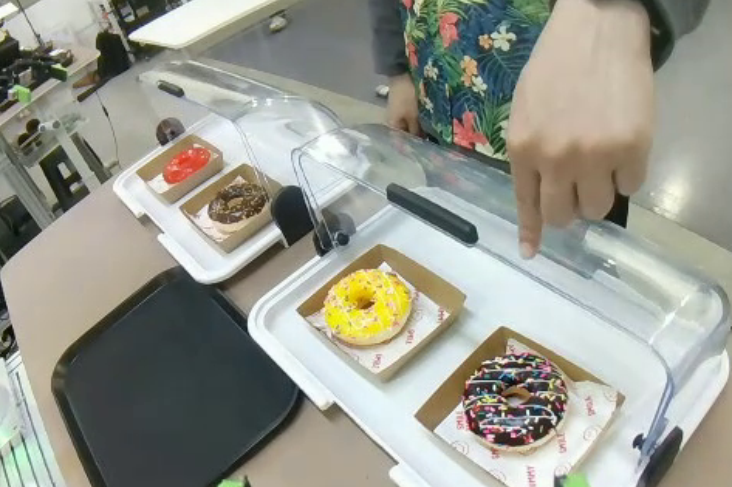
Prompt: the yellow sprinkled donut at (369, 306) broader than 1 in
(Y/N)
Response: Y

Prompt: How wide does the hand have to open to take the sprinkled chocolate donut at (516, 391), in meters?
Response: 0.088 m

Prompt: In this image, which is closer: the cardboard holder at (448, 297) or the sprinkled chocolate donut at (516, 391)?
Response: The sprinkled chocolate donut

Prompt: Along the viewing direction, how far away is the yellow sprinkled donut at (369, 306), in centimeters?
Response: 58.1 cm

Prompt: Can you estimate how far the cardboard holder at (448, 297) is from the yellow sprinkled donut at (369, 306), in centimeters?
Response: 8.4 cm

